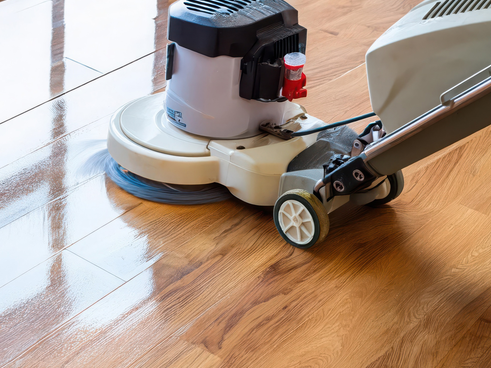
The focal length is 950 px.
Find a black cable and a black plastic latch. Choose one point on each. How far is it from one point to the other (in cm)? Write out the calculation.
Black cable: at (334, 125), depth ≈ 198.9 cm
Black plastic latch: at (170, 60), depth ≈ 194.9 cm
Offset across the image ≈ 36.2 cm
Depth offset = 198.9 - 194.9 = 4.0 cm
Total distance = √(offset across the image² + depth offset²) = √(36.2² + 4.0²) = 36.4 cm
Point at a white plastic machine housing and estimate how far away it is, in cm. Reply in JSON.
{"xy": [202, 154], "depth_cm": 198.3}
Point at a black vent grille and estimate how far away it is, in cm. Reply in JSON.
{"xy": [223, 0], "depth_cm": 193.3}
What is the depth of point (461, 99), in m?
1.606
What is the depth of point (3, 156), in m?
2.127
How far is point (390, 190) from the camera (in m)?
2.021
